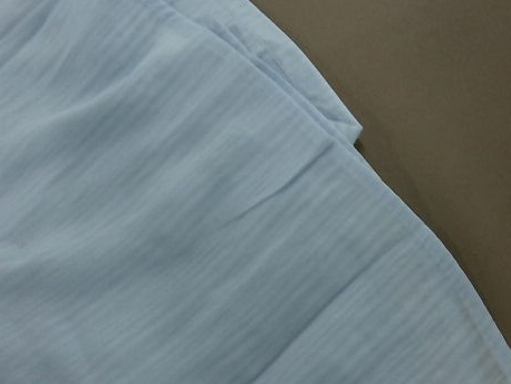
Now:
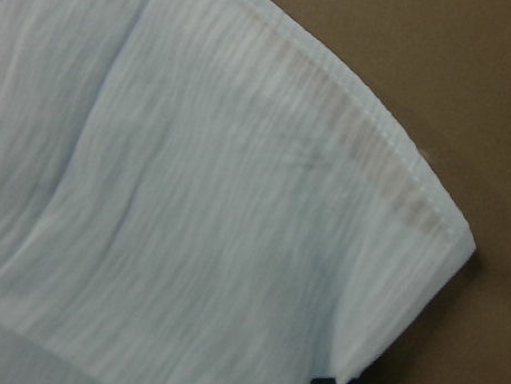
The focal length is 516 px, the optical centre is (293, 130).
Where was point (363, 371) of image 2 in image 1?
out of view
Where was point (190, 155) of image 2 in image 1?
out of view
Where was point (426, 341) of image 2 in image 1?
out of view
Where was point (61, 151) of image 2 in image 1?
[272, 363]
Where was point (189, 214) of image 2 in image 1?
out of view
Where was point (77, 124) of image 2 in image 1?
[291, 346]
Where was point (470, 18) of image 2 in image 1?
out of view
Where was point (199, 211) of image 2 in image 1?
out of view
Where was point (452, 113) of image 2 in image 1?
out of view
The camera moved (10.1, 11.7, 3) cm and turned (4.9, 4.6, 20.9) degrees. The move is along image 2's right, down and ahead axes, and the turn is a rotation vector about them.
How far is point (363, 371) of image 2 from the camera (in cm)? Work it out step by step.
Match in image 1: out of view, so can't triangulate
Estimated depth ~ 15.7 cm
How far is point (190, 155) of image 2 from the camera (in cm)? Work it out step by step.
Match in image 1: out of view, so can't triangulate
Estimated depth ~ 18.5 cm
